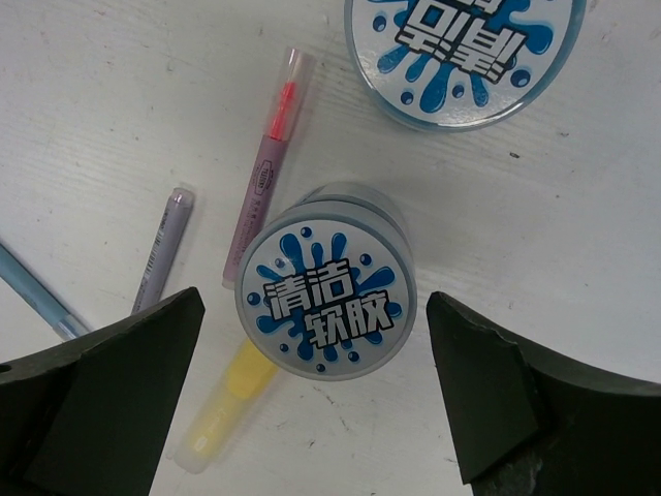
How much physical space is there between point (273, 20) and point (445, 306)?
0.14m

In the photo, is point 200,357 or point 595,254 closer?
point 595,254

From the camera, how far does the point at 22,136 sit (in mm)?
211

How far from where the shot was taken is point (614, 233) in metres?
0.19

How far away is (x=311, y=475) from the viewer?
25.4 cm

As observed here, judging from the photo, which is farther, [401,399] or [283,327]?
[401,399]

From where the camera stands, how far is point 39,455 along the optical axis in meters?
0.07

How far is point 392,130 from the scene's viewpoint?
186mm

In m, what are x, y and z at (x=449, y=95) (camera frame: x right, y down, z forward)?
(0.034, -0.046, 0.116)

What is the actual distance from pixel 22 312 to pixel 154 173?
0.13 metres

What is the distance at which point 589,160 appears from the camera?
0.18 m

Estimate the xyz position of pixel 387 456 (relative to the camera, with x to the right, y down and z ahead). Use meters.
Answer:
(0.034, 0.121, 0.242)

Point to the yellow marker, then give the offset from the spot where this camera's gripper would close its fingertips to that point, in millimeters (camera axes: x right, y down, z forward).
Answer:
[222,413], offset (-57, 76, 84)

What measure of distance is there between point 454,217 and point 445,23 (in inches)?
3.93

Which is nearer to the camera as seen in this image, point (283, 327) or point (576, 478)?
point (576, 478)

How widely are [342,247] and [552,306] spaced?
5.08 inches

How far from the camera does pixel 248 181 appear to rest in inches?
8.00

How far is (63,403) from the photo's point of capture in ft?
0.24
